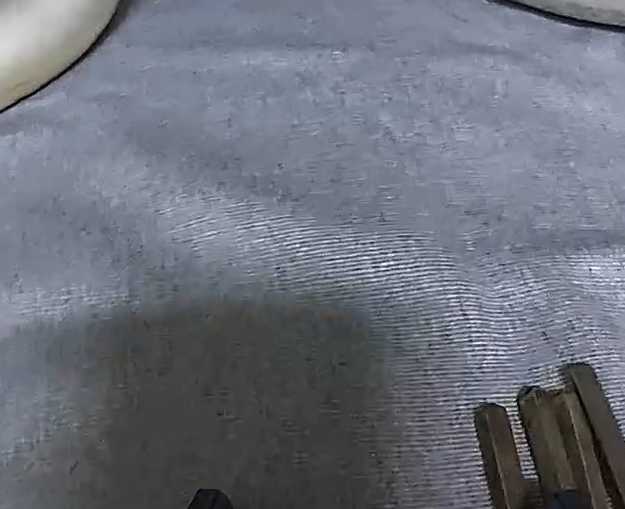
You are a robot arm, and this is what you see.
Which lies at a shorter distance from the camera: pixel 93,149 or pixel 445,372?
Pixel 445,372 is closer.
camera to pixel 177,336 distance pls
It's roughly 14.7 centimeters from the lens.
Compare the depth of pixel 335,507 and pixel 139,258. Which is farther?
That would be pixel 139,258.
distance from pixel 187,280 to pixel 177,336?
Roughly 1.8 centimeters in a straight line.
Give me the range from the camera to pixel 187,280.
I'd estimate 15.8 centimeters.
Estimate the real-world distance between pixel 139,258 and pixel 93,149.
I'd say 5.8 centimeters.
Would you say pixel 528,207 sits under 40 centimeters away from the camera?
yes
How far does pixel 445,372 sit from pixel 335,507?
About 4.3 centimeters, straight-line.
